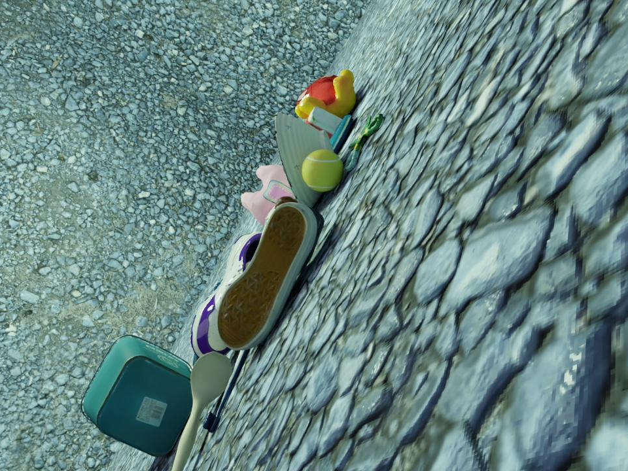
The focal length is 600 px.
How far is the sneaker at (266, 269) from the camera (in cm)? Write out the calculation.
Edge pixels: (309, 207), (227, 346)
Actual span across the line of sight ~ 22.1 cm
Span in pixels = sqrt((309 - 227)**2 + (346 - 207)**2) = 161 px
Distance from the camera = focal length * actual span / span in pixels = 600 * 22.1 / 161 = 82.4 cm
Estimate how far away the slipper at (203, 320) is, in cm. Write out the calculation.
Edge pixels: (214, 289), (214, 351)
Actual span across the line of sight ~ 12.9 cm
Span in pixels = 351 - 289 = 62 px
Distance from the camera = focal length * actual span / span in pixels = 600 * 12.9 / 62 = 124.8 cm
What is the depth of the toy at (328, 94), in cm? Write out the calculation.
Edge pixels: (297, 101), (355, 101)
Actual span across the line of sight ~ 12.9 cm
Span in pixels = 355 - 297 = 58 px
Distance from the camera = focal length * actual span / span in pixels = 600 * 12.9 / 58 = 133.4 cm
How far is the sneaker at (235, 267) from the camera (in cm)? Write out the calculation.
Edge pixels: (241, 236), (210, 352)
Actual span across the line of sight ~ 19.9 cm
Span in pixels = sqrt((241 - 210)**2 + (352 - 236)**2) = 120 px
Distance from the camera = focal length * actual span / span in pixels = 600 * 19.9 / 120 = 99.5 cm
